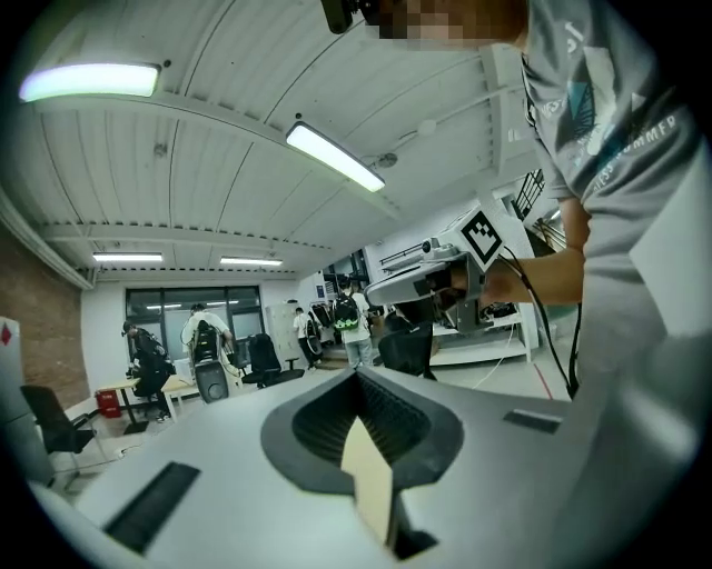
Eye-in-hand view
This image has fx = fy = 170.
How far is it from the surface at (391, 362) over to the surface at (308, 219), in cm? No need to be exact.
approx 269 cm

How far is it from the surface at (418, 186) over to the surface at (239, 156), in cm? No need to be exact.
approx 264 cm

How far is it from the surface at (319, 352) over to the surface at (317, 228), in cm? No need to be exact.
approx 316 cm

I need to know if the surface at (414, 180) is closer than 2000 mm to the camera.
No.

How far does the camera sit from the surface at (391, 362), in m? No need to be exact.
Approximately 1.08 m.

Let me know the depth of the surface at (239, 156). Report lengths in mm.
The surface at (239, 156) sits about 1286 mm away.

